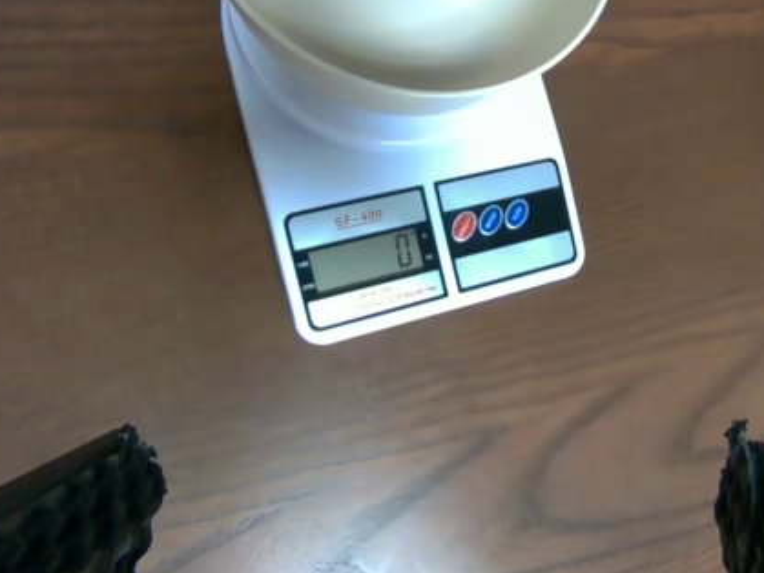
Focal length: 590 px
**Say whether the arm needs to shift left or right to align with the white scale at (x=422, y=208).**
Left.

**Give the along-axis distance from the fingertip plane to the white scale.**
Around 199 millimeters.

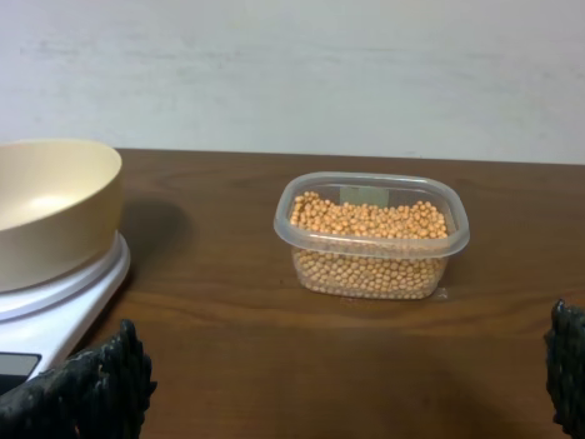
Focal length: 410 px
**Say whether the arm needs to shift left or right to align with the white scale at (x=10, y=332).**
Left.

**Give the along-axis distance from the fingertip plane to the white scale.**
Around 149 millimeters.

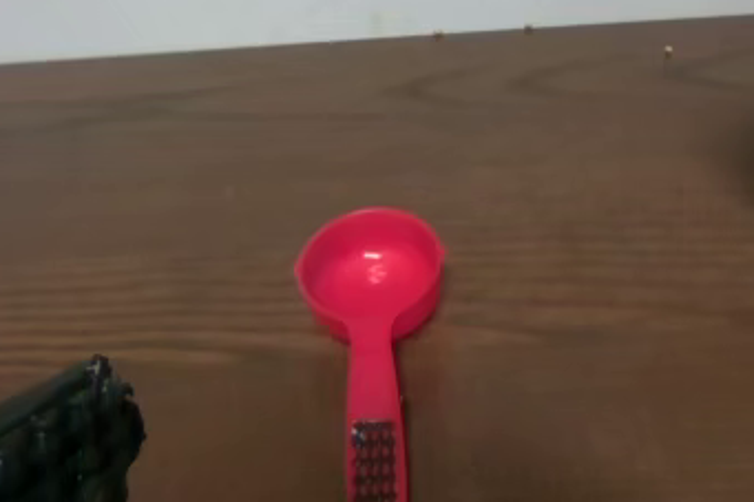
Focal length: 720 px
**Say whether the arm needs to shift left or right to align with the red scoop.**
Left.

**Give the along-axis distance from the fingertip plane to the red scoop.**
Around 213 millimeters.

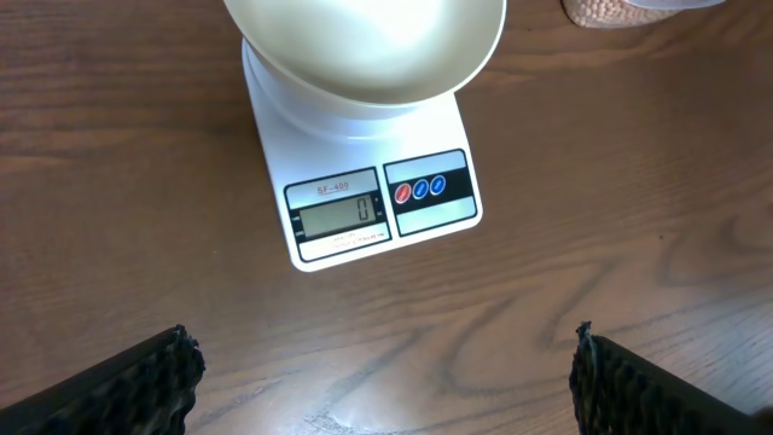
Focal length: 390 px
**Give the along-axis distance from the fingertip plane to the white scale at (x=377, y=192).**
Around 196 millimeters.

